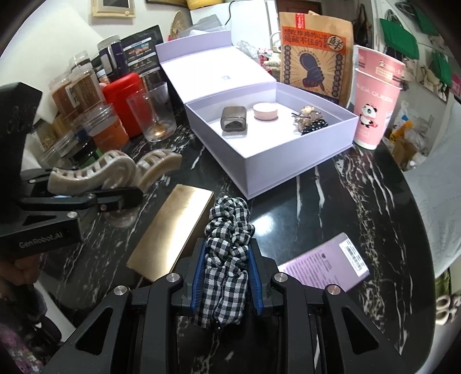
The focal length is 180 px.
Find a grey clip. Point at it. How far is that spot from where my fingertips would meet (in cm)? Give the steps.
Where the fingertips would meet: at (228, 245), depth: about 12.9 cm
Grey clip: at (234, 118), depth: about 27.6 cm
Forward = object depth - fingertip depth = 27.6 - 12.9 = 14.7 cm
Right of the fingertips: about 1.0 cm
Down from the fingertips: about -16.6 cm
Total distance = sqrt(forward^2 + right^2 + down^2) = sqrt(14.7^2 + 1.0^2 + (-16.6)^2) = 22.2 cm
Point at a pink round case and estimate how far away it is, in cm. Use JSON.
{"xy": [265, 111], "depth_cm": 30.3}
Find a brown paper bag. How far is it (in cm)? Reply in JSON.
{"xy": [314, 57], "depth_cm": 24.2}
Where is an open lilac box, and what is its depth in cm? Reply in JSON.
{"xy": [288, 155], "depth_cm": 18.6}
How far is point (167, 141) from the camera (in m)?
0.328
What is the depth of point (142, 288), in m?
0.071
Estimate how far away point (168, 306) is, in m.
0.059
